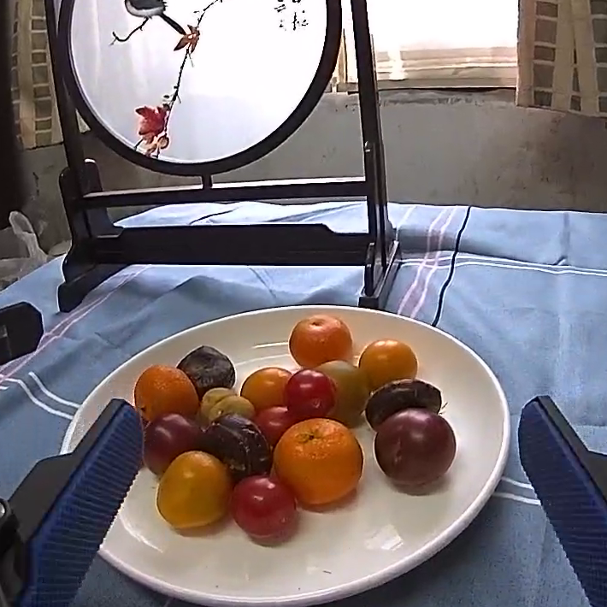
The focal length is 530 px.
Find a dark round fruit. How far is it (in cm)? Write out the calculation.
Location: (416, 445)
Opposite edges: (374, 448), (455, 448)
Span in the image = 455 - 374 = 81 px
Actual span ~ 4.1 cm
Depth = focal length * actual span / span in the image = 530 * 4.1 / 81 = 26.8 cm
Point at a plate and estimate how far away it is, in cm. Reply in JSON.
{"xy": [350, 549], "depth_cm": 22.2}
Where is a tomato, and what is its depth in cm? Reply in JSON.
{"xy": [260, 503], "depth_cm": 22.5}
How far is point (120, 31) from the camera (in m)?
0.464
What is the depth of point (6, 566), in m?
0.060
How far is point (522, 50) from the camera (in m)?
0.866
